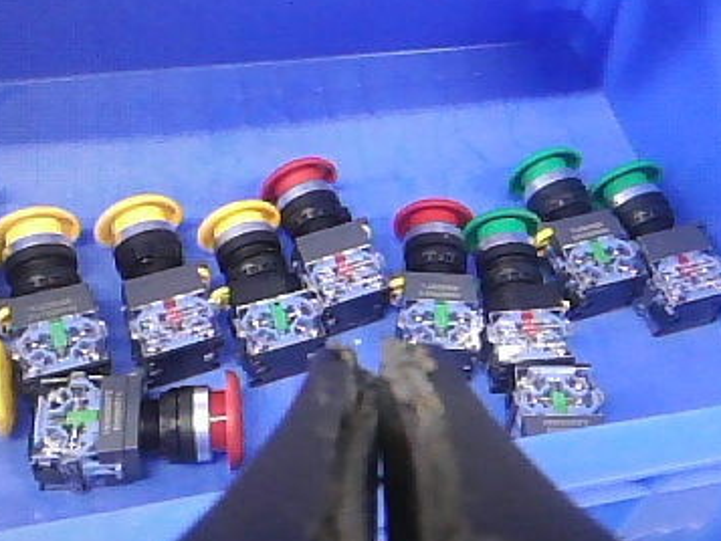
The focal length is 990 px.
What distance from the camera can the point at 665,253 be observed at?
450 millimetres

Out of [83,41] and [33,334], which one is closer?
[33,334]

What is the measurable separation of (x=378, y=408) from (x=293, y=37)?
0.439m

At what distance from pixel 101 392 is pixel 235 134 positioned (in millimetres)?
170

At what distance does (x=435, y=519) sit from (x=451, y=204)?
377mm

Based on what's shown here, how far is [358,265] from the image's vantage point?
0.436m

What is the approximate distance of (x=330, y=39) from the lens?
1.743ft

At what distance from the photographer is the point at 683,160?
0.478 metres

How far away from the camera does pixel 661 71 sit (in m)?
0.487

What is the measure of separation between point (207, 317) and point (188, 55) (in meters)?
0.173

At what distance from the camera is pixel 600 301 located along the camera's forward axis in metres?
0.452

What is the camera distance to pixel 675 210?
1.613 feet

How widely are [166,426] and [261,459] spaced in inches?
12.06

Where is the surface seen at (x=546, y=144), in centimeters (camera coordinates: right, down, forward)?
(9.9, -6.7, 52.2)

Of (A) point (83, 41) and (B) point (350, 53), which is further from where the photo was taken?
(B) point (350, 53)

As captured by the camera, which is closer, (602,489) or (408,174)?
(602,489)

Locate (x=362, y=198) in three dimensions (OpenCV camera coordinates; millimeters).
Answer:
(1, -36, 490)

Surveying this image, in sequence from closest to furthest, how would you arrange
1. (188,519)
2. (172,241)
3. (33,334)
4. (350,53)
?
(188,519)
(33,334)
(172,241)
(350,53)

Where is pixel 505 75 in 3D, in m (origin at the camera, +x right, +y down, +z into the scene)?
(0.082, -0.110, 0.550)

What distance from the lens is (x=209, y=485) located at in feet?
1.308

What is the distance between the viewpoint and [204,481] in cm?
39.9

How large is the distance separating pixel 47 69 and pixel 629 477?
14.84 inches

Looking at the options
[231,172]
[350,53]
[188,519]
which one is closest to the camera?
[188,519]
